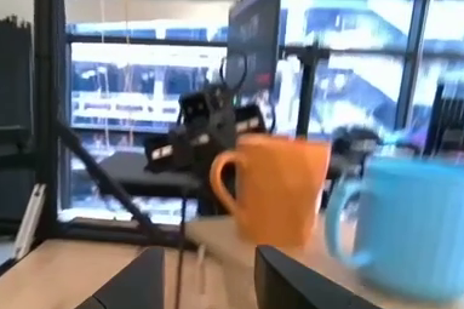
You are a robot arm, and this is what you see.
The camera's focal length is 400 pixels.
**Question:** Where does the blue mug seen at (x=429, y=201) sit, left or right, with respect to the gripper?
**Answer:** right

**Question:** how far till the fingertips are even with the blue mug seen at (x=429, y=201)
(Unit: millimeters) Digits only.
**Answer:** 136

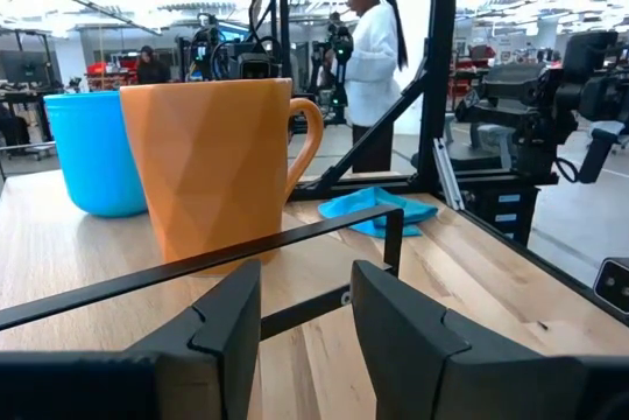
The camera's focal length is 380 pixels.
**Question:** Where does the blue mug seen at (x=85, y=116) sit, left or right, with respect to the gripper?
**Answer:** left

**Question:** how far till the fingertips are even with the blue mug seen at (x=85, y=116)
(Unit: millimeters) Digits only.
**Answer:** 179

